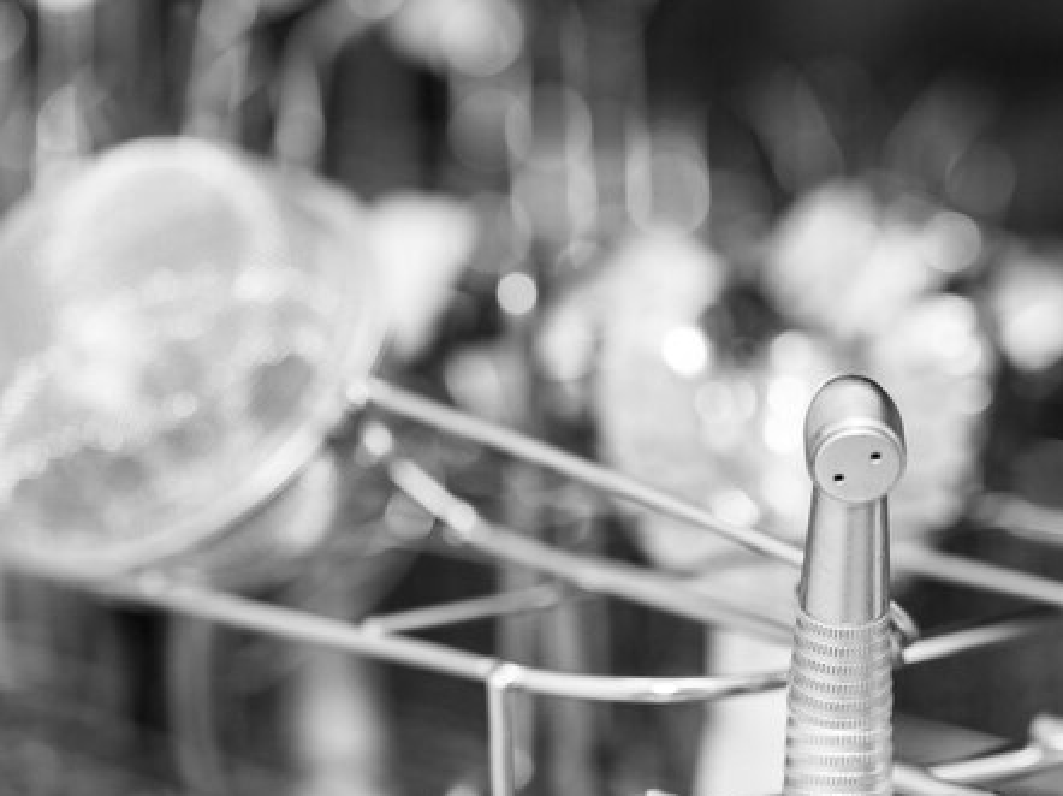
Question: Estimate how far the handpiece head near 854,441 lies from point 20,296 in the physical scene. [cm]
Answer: Straight line: 18.9 centimeters.

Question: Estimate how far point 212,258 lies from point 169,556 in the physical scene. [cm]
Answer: Straight line: 4.8 centimeters.

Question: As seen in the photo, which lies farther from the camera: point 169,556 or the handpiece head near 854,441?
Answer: It would be point 169,556.

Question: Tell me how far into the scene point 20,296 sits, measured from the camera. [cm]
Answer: The camera is 51.6 centimeters from point 20,296.

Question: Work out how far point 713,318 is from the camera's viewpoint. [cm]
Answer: About 56.2 centimeters from the camera.

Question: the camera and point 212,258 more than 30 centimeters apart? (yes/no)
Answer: Yes.

